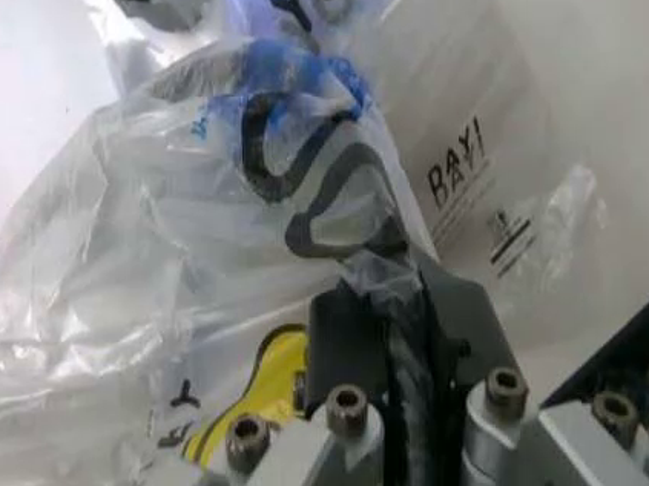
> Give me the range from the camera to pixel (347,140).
roughly 11.9 cm
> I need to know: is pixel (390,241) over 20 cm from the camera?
nope
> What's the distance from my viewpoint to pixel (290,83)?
roughly 12.8 cm
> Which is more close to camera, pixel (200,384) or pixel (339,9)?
pixel (200,384)
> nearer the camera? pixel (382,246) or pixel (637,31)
pixel (382,246)
